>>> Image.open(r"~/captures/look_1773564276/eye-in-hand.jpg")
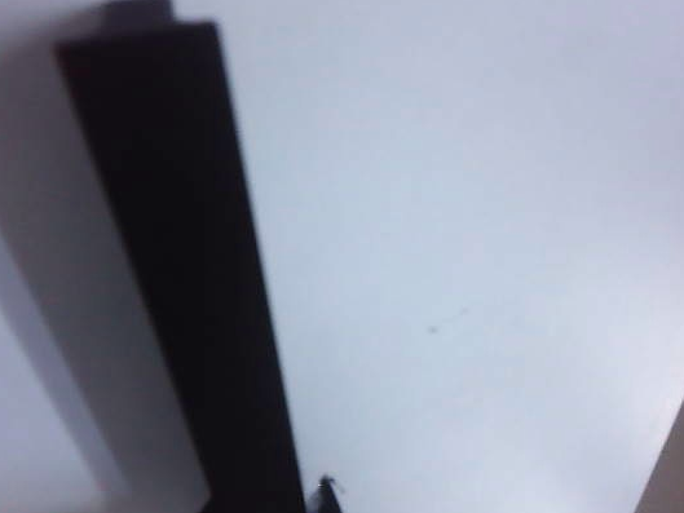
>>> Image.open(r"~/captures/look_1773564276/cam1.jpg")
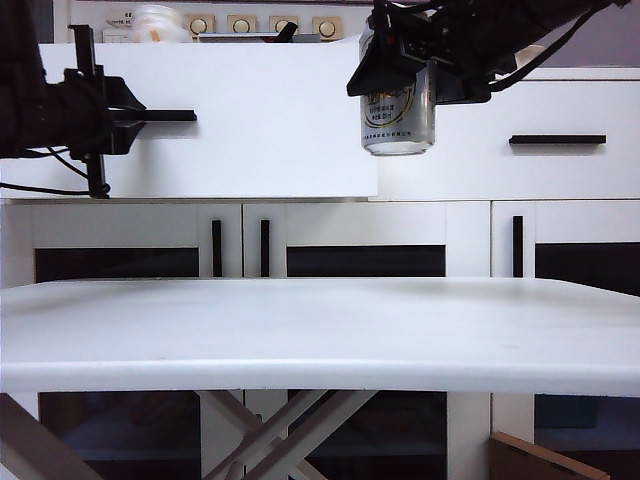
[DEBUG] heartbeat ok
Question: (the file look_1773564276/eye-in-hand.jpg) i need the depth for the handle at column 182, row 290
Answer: ~0.068 metres.

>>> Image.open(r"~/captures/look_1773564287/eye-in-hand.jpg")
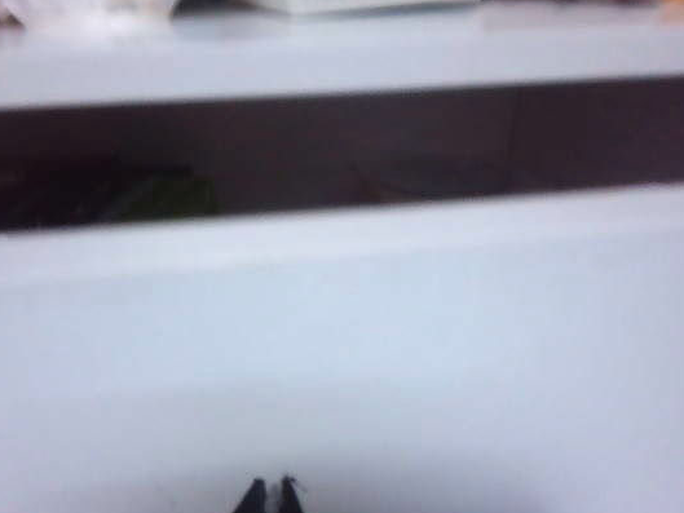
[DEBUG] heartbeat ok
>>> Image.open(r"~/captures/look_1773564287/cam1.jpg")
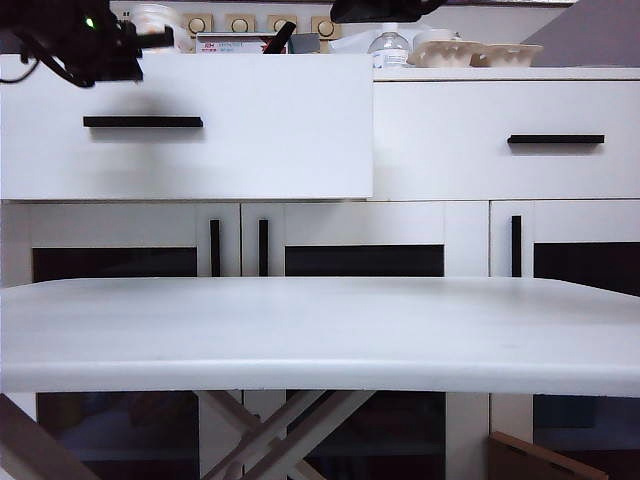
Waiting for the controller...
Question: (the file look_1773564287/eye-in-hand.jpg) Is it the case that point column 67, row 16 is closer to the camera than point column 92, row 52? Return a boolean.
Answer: False

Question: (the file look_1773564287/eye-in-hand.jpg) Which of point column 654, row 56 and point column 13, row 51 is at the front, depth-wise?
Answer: Point column 13, row 51.

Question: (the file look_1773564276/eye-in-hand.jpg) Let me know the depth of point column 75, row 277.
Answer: ~0.070 metres.

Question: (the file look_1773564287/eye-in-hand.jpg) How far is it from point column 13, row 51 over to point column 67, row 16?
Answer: ~0.064 metres.

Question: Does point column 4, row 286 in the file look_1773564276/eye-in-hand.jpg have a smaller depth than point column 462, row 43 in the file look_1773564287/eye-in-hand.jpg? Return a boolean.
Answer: True

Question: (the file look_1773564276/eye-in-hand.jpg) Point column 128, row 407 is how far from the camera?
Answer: ~0.083 metres.

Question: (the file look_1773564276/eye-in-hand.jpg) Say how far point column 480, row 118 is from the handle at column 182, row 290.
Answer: ~0.042 metres.

